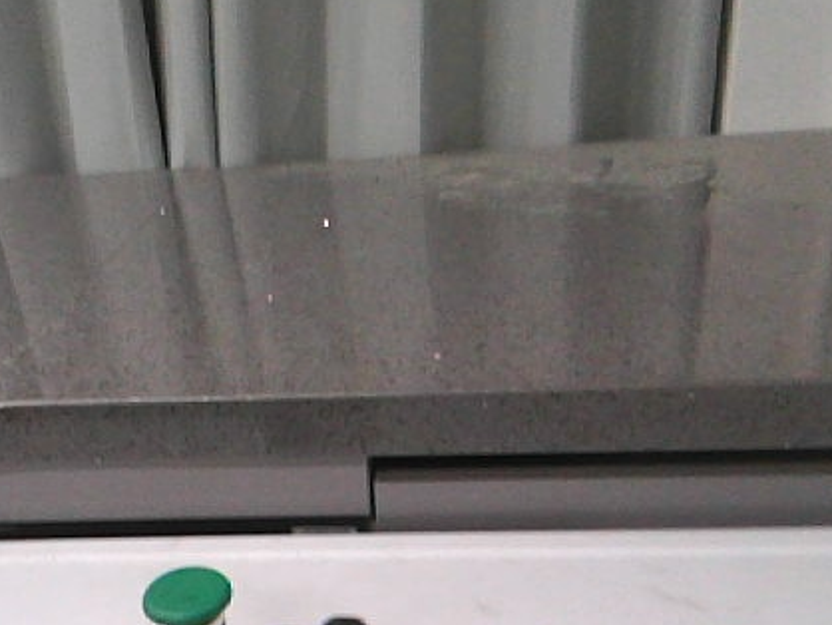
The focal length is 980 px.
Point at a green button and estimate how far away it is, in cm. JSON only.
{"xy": [186, 598], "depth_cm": 41.3}
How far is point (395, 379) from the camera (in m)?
0.55
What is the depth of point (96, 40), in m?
1.00
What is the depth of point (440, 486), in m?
0.57
